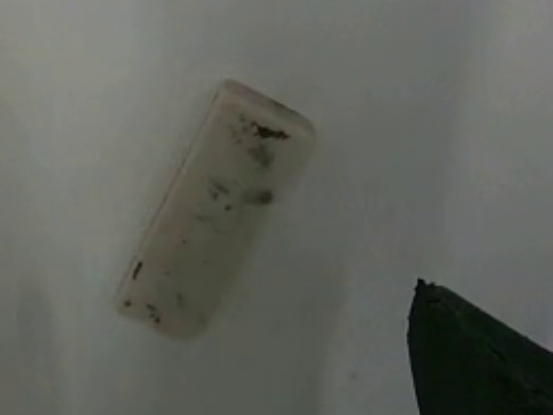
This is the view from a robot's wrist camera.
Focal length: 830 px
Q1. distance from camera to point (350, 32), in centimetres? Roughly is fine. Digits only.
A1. 16

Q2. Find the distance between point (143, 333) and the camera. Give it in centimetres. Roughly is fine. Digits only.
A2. 19

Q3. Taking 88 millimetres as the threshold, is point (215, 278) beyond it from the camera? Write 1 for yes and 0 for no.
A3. 1

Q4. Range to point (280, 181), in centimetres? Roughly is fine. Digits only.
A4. 17

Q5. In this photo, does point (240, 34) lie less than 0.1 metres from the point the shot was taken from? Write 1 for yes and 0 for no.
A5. 0

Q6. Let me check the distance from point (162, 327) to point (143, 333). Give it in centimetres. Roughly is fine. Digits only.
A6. 1

